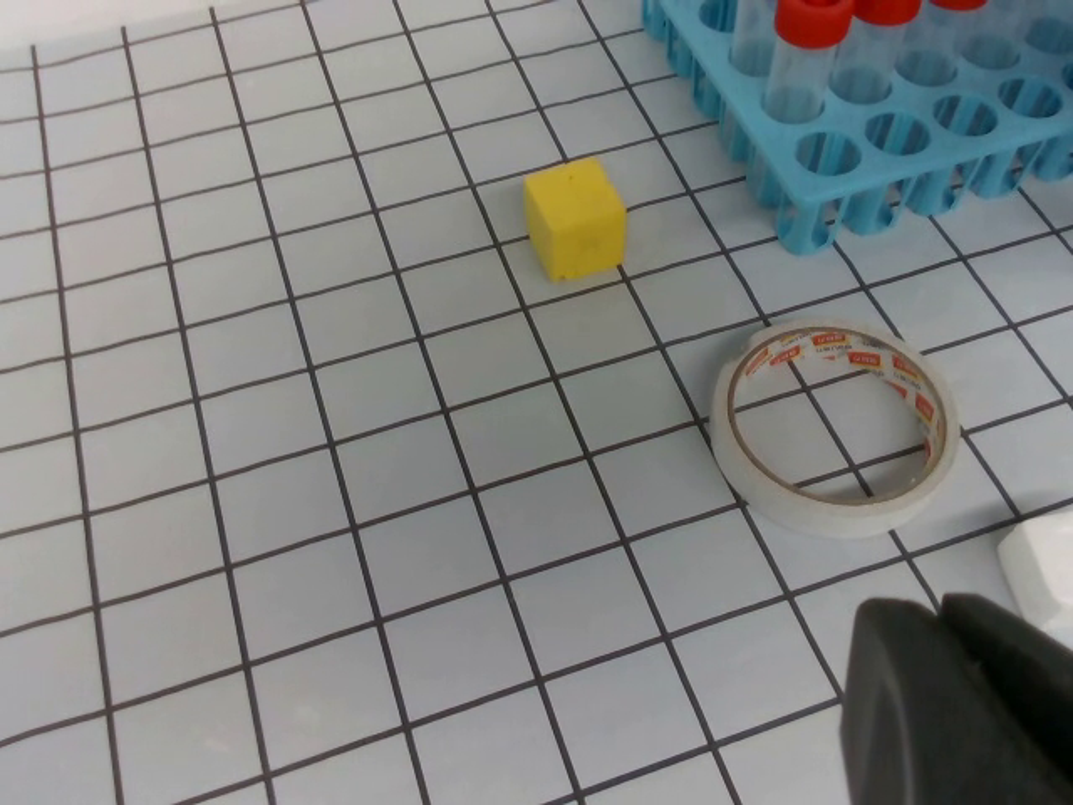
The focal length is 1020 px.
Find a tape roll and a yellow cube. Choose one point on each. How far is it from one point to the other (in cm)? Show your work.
Tape roll: at (855, 344), depth: about 42.7 cm
Yellow cube: at (575, 210), depth: about 44.6 cm
Offset across the image: about 13.1 cm
Depth offset = 44.6 - 42.7 = 1.9 cm
Distance = sqrt(offset across the image^2 + depth offset^2) = sqrt(13.1^2 + 1.9^2) = 13.2 cm
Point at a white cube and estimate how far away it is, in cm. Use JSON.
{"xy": [1036, 552], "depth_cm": 36.5}
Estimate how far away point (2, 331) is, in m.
0.460
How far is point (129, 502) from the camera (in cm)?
40.9
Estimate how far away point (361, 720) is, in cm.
35.7
